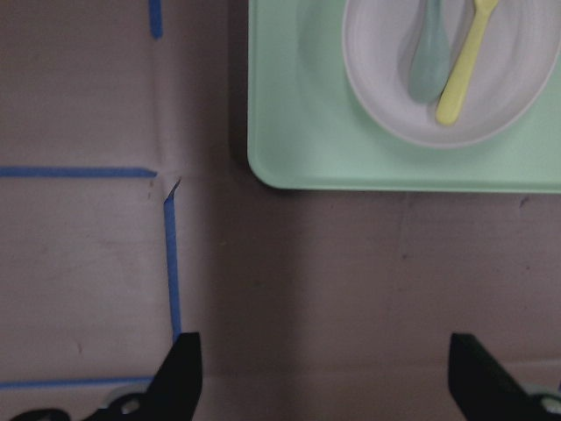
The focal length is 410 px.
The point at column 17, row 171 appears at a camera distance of 0.353 metres.
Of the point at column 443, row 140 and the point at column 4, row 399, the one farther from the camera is the point at column 4, row 399.
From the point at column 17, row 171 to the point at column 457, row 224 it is 0.412 metres.
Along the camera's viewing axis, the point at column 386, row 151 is 0.376 metres out.
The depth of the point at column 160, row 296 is 0.400 metres.
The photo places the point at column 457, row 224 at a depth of 0.407 metres.
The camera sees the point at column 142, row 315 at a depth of 0.404 metres.
